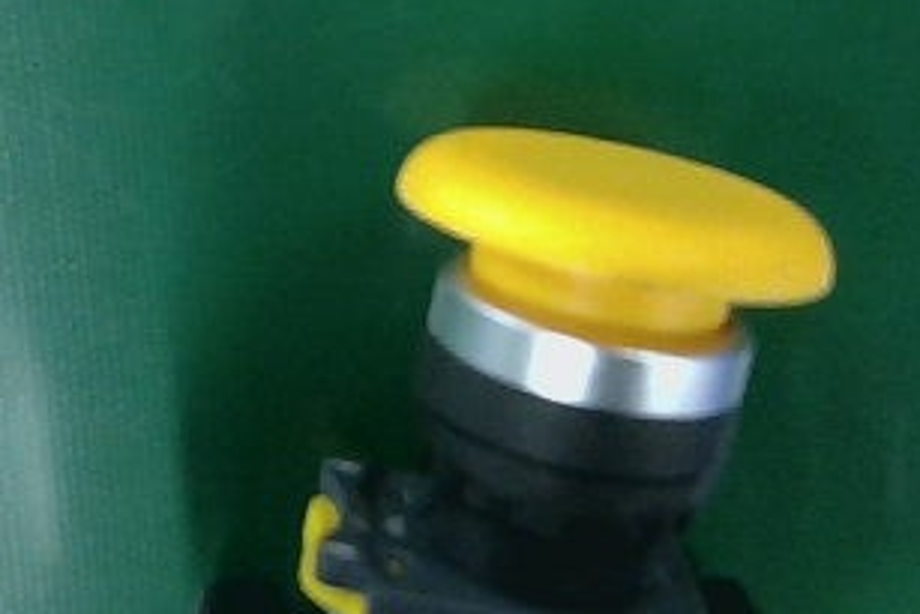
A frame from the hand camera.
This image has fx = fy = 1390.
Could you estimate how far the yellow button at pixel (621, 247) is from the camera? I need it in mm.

The yellow button at pixel (621, 247) is at a depth of 121 millimeters.

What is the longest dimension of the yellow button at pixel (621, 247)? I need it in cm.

Tip to tip, the yellow button at pixel (621, 247) measures about 4.1 centimeters.

